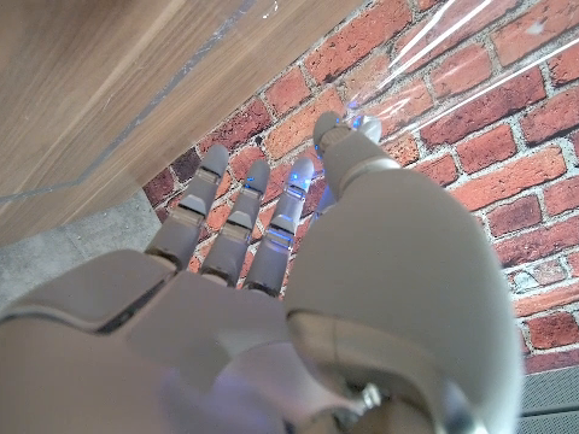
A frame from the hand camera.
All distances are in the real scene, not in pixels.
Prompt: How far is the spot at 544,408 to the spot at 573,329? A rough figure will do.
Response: 96 centimetres

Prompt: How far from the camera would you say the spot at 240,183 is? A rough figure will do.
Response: 64 centimetres

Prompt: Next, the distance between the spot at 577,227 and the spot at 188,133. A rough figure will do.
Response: 75 centimetres

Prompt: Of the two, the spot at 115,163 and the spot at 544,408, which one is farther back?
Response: the spot at 544,408

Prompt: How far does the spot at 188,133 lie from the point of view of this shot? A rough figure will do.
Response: 54 centimetres

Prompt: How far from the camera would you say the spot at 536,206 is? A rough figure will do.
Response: 52 centimetres

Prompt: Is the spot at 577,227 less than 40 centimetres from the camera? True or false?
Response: false

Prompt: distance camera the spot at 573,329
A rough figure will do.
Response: 57 centimetres

